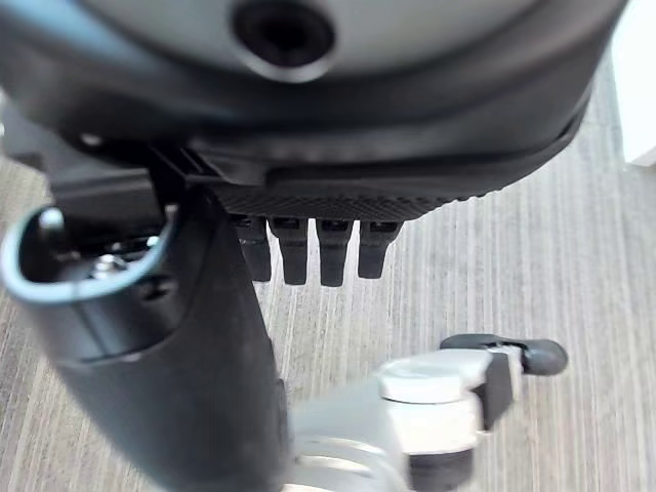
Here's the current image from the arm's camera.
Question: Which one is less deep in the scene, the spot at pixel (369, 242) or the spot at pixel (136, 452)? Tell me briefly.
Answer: Looks like the spot at pixel (136, 452).

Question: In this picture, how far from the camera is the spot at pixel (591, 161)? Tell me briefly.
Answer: 624 millimeters.

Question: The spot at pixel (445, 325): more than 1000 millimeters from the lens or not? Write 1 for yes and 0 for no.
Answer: 0

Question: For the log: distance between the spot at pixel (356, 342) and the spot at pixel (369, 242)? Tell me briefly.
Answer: Estimated: 476 millimeters.

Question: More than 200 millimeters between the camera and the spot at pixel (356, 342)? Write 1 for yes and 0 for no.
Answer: 1

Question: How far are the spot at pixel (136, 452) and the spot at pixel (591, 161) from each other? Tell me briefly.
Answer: Somewhere around 834 millimeters.

